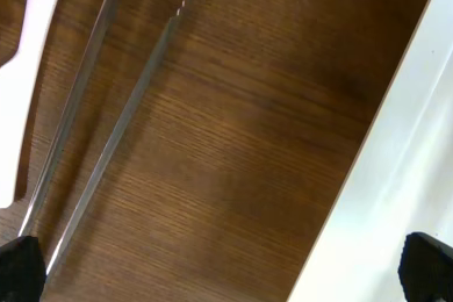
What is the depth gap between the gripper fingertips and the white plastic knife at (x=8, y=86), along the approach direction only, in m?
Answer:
0.112
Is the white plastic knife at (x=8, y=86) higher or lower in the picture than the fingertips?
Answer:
higher
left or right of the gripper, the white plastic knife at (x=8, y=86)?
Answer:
left
